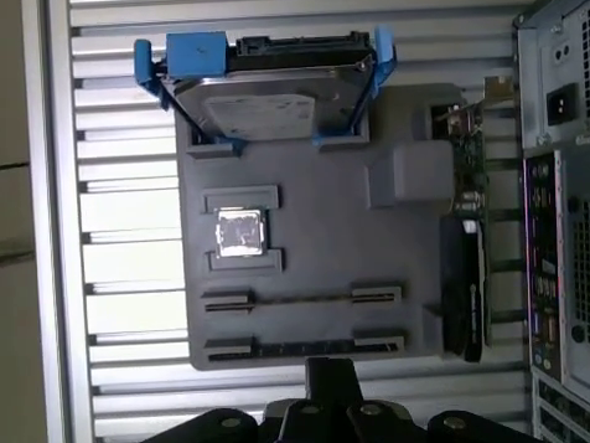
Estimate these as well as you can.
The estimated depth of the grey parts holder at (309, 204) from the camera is 37 cm.
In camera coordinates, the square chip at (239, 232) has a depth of 36 cm.
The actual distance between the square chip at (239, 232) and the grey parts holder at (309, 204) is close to 6 cm.
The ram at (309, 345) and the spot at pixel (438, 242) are 12 cm apart.
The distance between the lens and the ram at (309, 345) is 37 cm.
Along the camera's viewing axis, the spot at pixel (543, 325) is 34 cm out.
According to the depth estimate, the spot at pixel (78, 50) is 37 cm from the camera.
